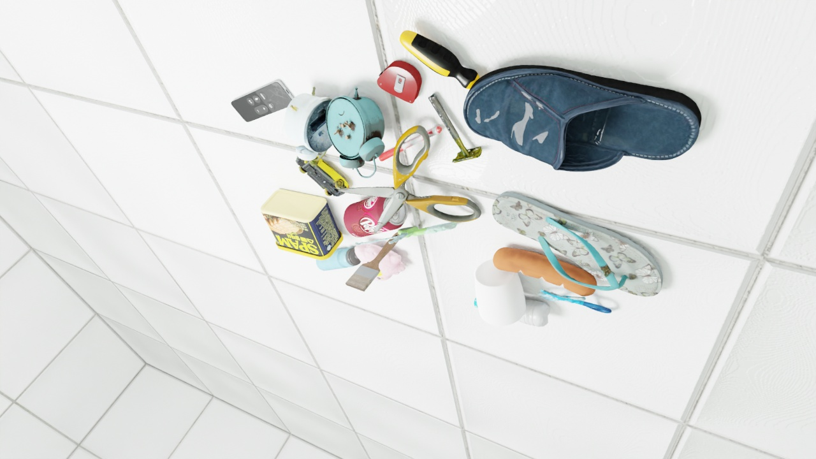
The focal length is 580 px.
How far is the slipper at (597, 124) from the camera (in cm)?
65.9
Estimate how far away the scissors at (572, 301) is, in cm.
93.3
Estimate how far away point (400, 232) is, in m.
0.935
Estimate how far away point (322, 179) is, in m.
1.001
